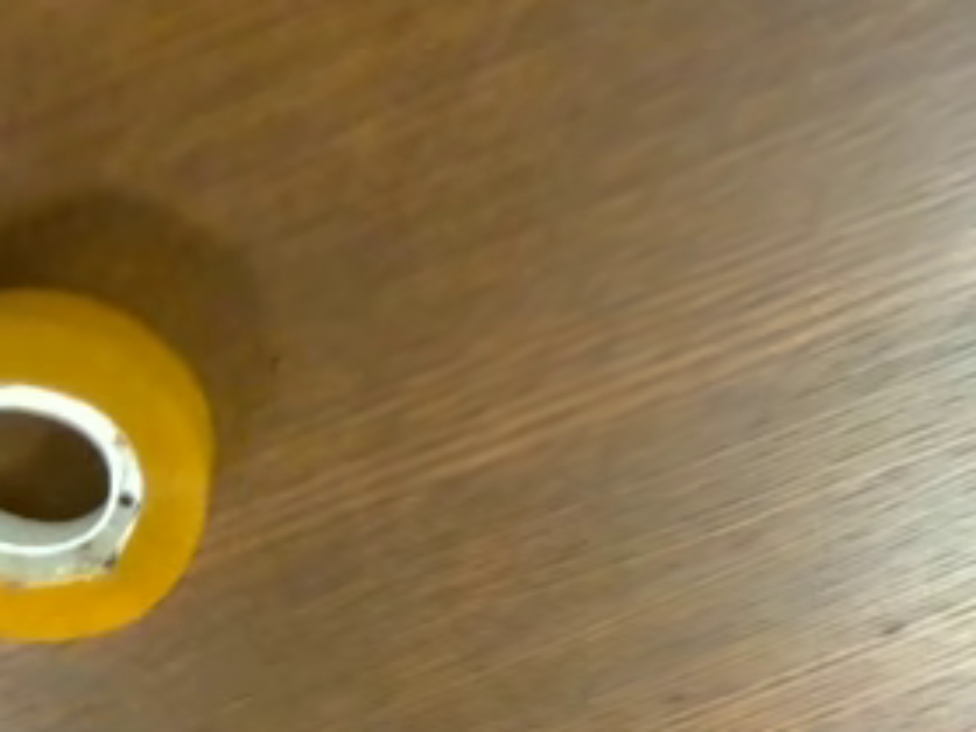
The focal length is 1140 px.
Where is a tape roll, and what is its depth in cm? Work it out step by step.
Position in the image: (33, 351)
Edges: (22, 292), (22, 639)
Apparent size = 639 - 292 = 347 px
True size: about 5.5 cm
Depth = focal length * true size / apparent size = 1140 * 5.5 / 347 = 18.1 cm
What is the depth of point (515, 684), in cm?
21.0
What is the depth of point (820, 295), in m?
0.189
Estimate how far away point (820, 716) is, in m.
0.216
